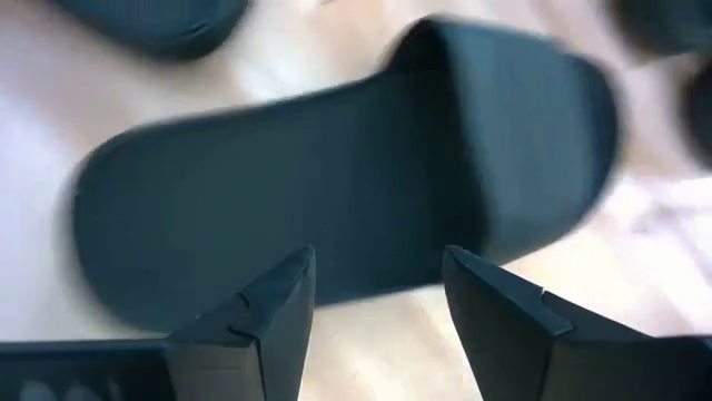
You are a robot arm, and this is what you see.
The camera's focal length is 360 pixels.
The spot at (x=247, y=324) appears at a camera distance of 0.063 m.
Comparing the spot at (x=391, y=136) and the spot at (x=691, y=204), the more distant object is the spot at (x=691, y=204).
By my estimate, the spot at (x=696, y=283) is 0.236 m from the camera.
The spot at (x=696, y=283) lies at a distance from the spot at (x=85, y=194) of about 0.348 m.
The spot at (x=248, y=326) sits 0.062 m from the camera.
Measured in 3D, the distance from the spot at (x=691, y=204) to the spot at (x=521, y=111) is 0.192 m.
